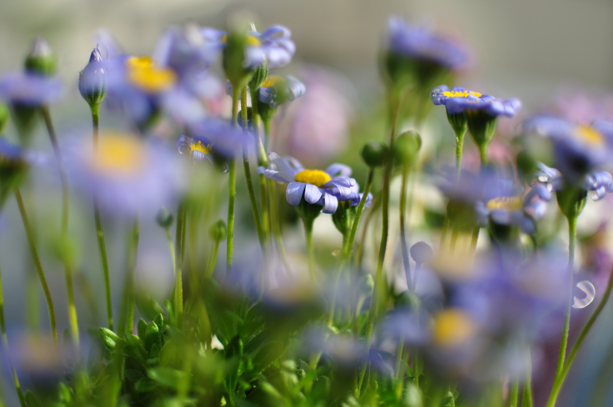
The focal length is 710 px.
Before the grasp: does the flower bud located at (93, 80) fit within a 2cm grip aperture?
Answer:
Yes
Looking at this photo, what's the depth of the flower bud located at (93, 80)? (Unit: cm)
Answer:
Roughly 20.6cm
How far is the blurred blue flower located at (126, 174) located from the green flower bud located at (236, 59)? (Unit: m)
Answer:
Roughly 0.054m
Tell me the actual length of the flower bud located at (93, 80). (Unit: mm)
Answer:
Roughly 18mm
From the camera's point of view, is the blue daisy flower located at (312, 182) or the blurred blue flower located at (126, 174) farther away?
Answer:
The blue daisy flower
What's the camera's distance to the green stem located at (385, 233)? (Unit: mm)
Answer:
Roughly 222mm
